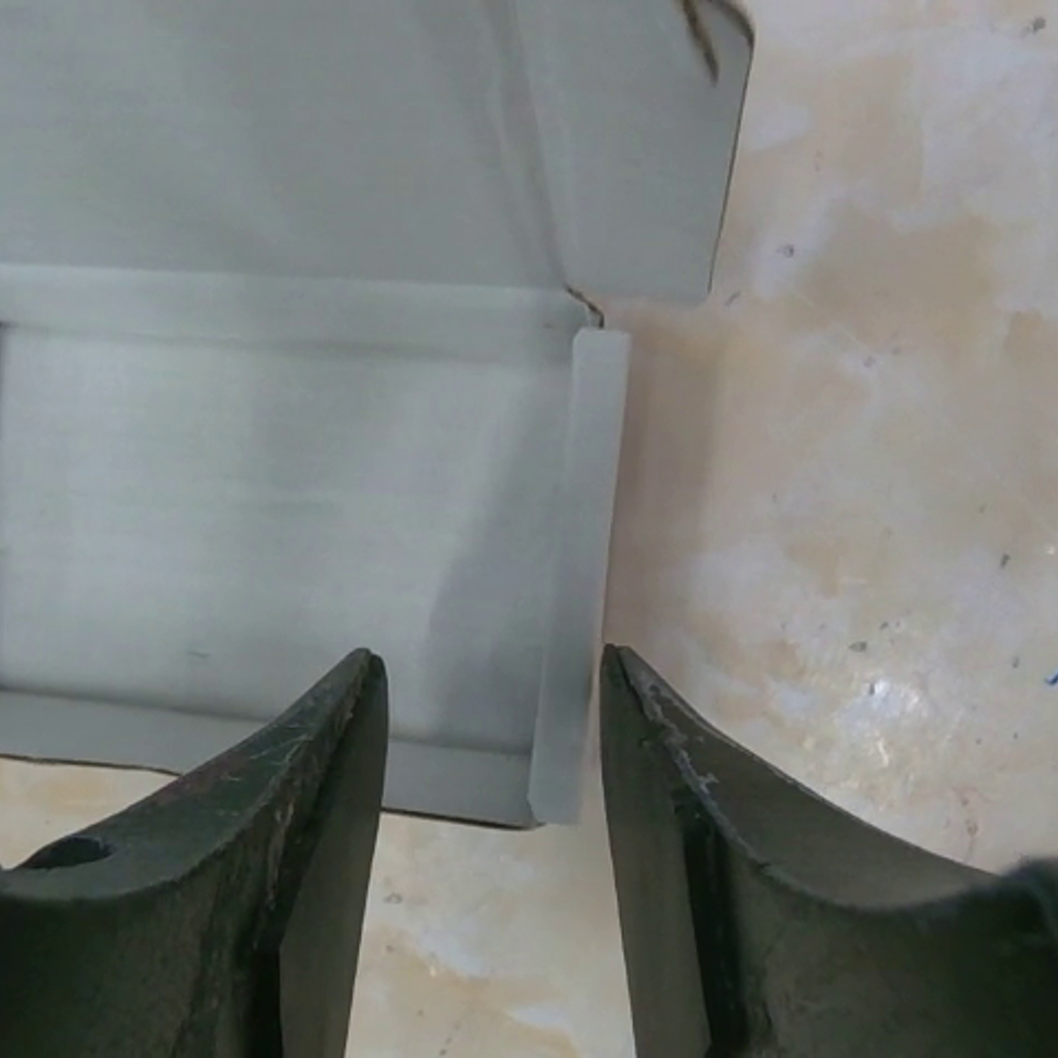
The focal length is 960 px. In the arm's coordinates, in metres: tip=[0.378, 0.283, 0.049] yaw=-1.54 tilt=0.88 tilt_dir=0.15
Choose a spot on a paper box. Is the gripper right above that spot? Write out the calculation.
Paper box: at (245, 519)
Where the gripper would land: (519, 645)
Offset right in the picture ~ -0.053 m
Offset up in the picture ~ 0.024 m
Picture right, in the arm's axes = (cos(yaw), sin(yaw)) = (cos(-1.54), sin(-1.54)) = (0.031, -1.000)
Picture up, in the arm's axes = (-sin(yaw), cos(yaw)) = (1.000, 0.031)
Move = offset right * picture right + offset up * picture up = -0.053 * (0.031, -1.000) + 0.024 * (1.000, 0.031) = (0.022, 0.054) m
Target = tip + move = (0.378, 0.283) + (0.022, 0.054) = (0.400, 0.337) m
Distance to move = sqrt(0.022**2 + 0.054**2) = 0.058 m
Lined up (within 0.02 m)? 0.058 >= 0.02, so no
